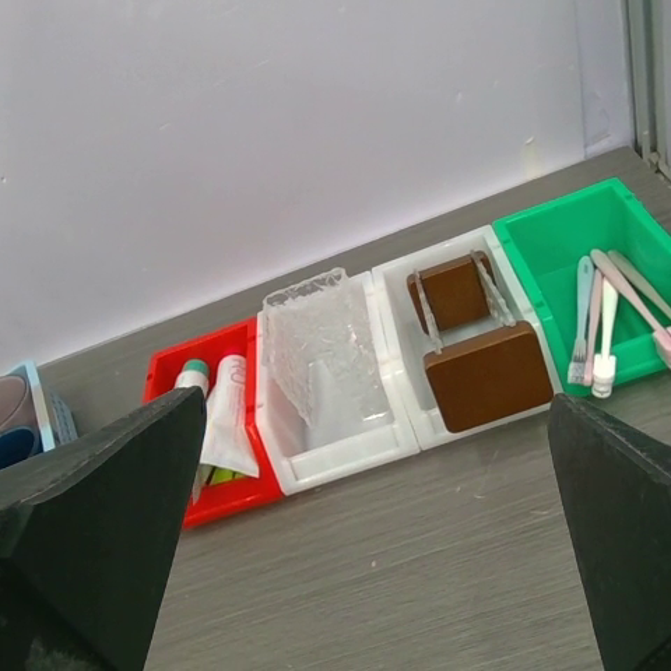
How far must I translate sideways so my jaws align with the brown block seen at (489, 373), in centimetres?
right 7.4 centimetres
